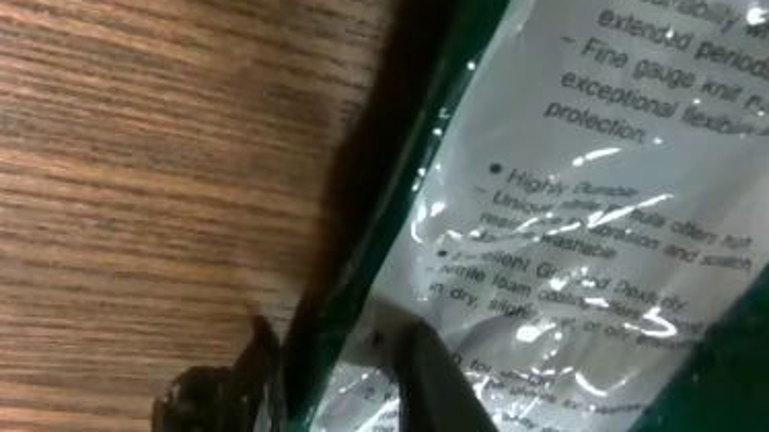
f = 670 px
Question: left or right to line up w/ the package seen at (700, 182)?
Answer: right

